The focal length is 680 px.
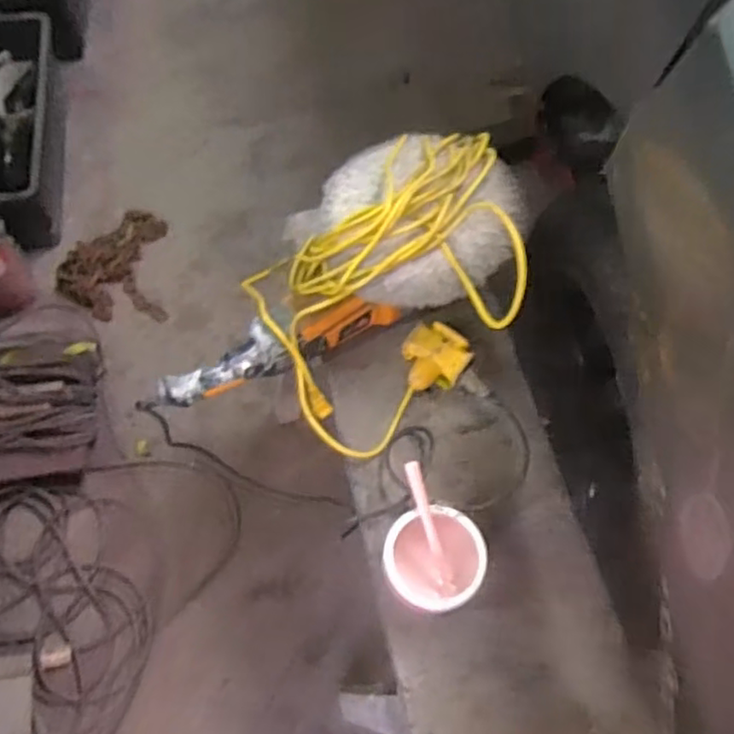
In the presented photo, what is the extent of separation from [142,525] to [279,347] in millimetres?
763

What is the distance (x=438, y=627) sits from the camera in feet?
2.45

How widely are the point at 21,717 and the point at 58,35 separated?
1659 millimetres

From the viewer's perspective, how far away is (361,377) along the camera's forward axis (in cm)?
85.8

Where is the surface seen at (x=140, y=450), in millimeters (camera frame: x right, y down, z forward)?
(-480, 176, 1441)

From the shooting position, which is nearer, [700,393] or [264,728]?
[700,393]

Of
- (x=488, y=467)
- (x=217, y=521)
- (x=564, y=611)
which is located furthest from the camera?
(x=217, y=521)

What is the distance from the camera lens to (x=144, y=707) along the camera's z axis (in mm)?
1238

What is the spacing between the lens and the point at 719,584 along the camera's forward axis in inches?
23.17

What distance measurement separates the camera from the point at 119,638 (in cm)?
127.4

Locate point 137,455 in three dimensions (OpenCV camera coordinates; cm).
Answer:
(-48.3, 18.6, 143.7)

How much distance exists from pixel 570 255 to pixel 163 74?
1216mm

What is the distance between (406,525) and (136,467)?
0.88 meters

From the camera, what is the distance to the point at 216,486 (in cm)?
140.0

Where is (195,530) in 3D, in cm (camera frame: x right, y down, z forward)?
(-34.4, 32.7, 136.4)

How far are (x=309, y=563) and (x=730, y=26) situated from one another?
1.15 m

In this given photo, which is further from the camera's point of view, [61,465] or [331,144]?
[331,144]

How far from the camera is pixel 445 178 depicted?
30.15 inches

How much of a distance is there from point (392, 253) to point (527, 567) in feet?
1.24

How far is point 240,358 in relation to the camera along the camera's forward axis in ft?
2.72

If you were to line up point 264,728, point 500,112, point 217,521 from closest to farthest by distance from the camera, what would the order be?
point 264,728 → point 217,521 → point 500,112

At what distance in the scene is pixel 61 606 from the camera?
4.250 feet

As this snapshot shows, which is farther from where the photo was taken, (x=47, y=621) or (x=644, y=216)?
(x=47, y=621)
